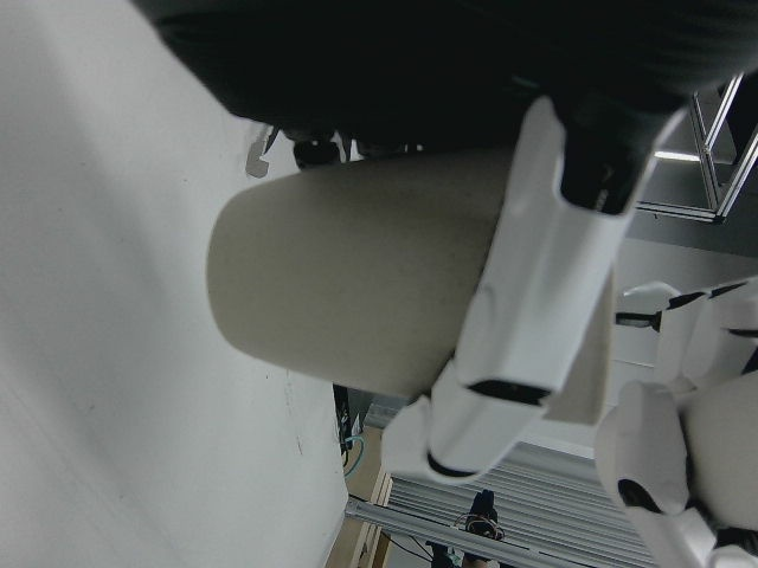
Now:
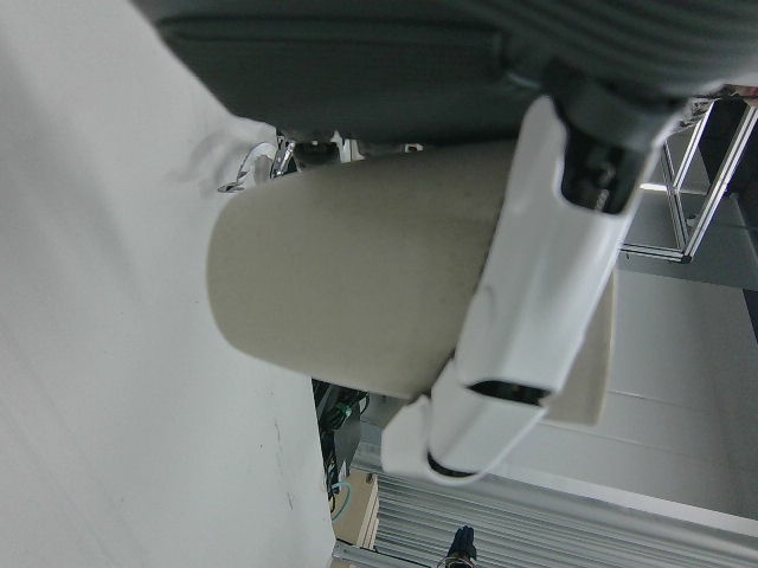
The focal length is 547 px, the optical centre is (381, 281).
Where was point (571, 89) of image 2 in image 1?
on the gripper
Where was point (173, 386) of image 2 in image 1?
[156, 276]
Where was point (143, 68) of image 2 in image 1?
out of view
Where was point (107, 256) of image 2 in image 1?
[56, 73]
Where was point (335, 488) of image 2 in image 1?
[348, 442]
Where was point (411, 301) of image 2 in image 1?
moved
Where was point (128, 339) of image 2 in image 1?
[92, 197]
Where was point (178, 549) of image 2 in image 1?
[167, 478]
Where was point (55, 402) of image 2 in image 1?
out of view
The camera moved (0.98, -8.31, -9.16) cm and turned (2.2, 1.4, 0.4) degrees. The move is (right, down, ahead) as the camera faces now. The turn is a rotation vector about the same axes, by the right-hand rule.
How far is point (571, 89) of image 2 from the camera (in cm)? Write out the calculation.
Same point in image 1: it moves with the camera, so can't triangulate
Depth ≈ 7.3 cm
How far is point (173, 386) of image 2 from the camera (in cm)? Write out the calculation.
Same point in image 1: (156, 276)
Lens distortion: small
Corrected for the turn = (156, 276) rotated by (-2.2, -1.4, -0.4) degrees = (140, 299)
Parallax in y = 299 − 386 = -87 px
Pixels from centre = 299 − 281 = 18 px
Depth = (focal length × move down − pixels from centre × move ahead) / parallax = (547 × (-8.31) − 18 × (-9.16)) / (-87) = (-4545.57 − (-164.88)) / (-87) = -4380.69 / (-87) = 50.4 cm
